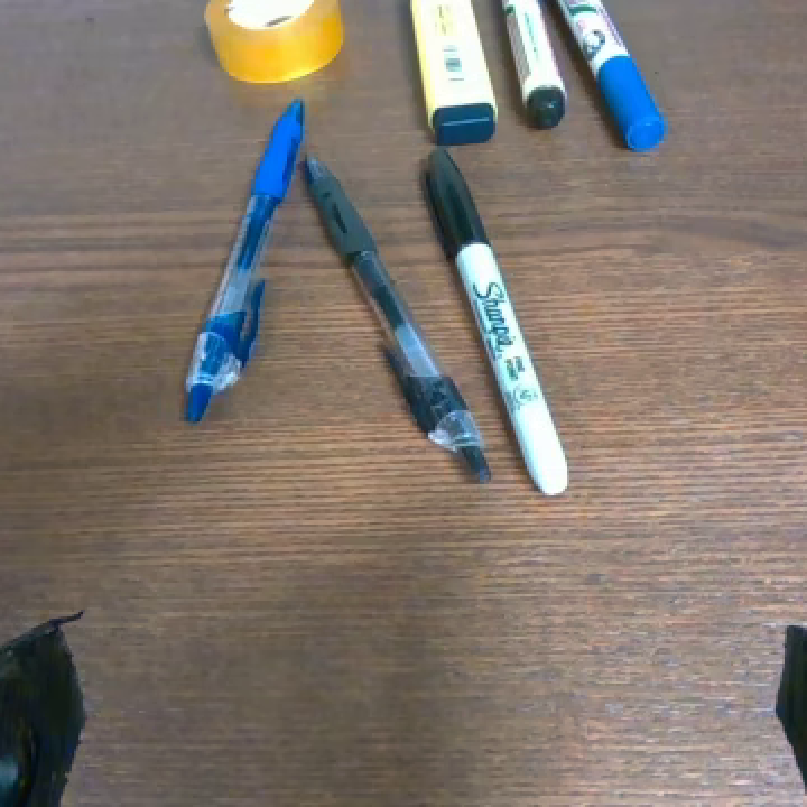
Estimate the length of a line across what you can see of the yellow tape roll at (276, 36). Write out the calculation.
True size: about 5.2 cm
Edge pixels: (214, 41), (341, 41)
Apparent size = 341 - 214 = 127 px
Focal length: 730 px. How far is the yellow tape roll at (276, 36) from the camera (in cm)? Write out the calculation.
Depth = focal length * true size / apparent size = 730 * 5.2 / 127 = 29.9 cm
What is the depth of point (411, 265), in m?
0.25
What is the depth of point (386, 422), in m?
0.22
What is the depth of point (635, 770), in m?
0.17
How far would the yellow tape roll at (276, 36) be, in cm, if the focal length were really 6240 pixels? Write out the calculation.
Depth = focal length * true size / apparent size = 6240 * 5.2 / 127 = 255.5 cm
